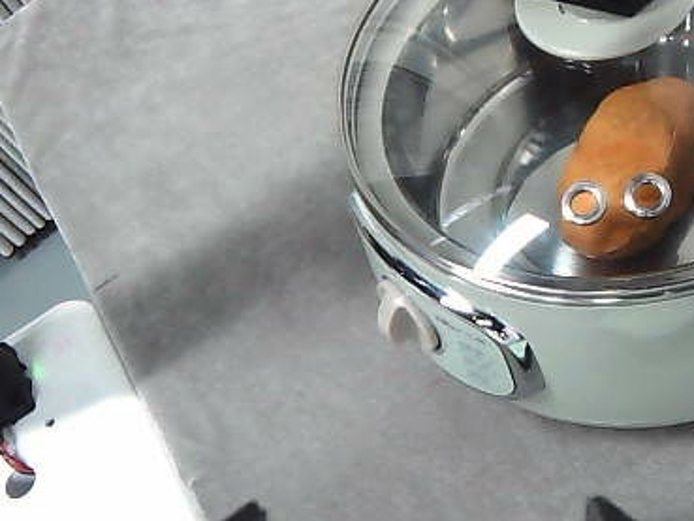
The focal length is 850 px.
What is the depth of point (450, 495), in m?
0.423
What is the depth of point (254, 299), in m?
0.513
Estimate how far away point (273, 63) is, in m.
0.611
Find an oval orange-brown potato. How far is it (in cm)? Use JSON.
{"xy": [636, 168], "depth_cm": 36.6}
